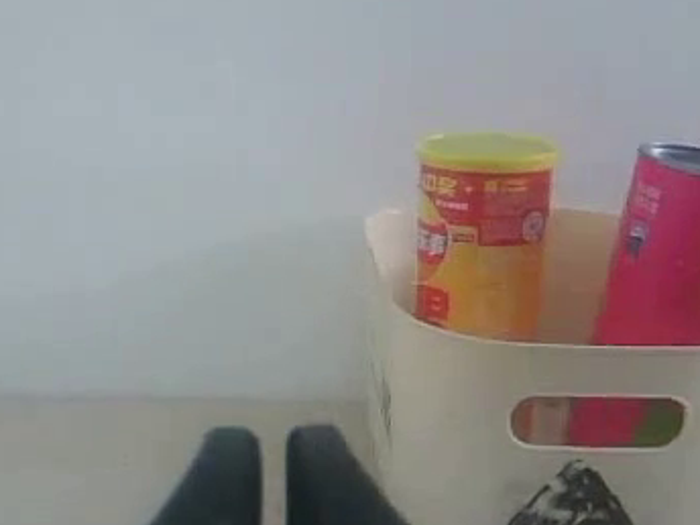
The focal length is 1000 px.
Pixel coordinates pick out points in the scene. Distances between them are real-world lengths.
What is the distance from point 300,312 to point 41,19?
0.260m

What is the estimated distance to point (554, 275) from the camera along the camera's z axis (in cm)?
68.1

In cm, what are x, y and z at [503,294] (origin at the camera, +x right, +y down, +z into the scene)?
(7.6, 1.6, 50.3)

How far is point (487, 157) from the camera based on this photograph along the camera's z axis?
0.487m

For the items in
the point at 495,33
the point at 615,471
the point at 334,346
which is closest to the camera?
the point at 615,471

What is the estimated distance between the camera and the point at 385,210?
65.0 centimetres

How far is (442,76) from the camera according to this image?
65.2 centimetres

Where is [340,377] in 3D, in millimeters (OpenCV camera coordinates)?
(-7, 83, 721)

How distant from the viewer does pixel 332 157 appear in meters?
0.667

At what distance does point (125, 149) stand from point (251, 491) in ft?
1.931

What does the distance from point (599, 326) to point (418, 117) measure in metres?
0.212

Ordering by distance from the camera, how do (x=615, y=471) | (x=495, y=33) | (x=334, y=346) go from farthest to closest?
(x=334, y=346) → (x=495, y=33) → (x=615, y=471)

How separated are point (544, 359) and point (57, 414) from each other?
1.270 feet

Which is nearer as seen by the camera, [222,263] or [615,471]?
[615,471]

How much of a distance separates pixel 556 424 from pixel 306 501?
1.349 ft

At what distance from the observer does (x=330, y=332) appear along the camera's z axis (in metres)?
0.709

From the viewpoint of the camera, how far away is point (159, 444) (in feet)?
2.137

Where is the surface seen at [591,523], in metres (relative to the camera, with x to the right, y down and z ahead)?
(0.111, 0.121, 0.474)

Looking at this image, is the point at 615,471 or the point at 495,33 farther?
the point at 495,33

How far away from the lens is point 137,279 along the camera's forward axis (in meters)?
0.689

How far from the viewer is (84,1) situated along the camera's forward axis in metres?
0.625

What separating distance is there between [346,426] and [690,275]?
11.43 inches

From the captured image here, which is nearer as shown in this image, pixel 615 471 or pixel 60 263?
pixel 615 471
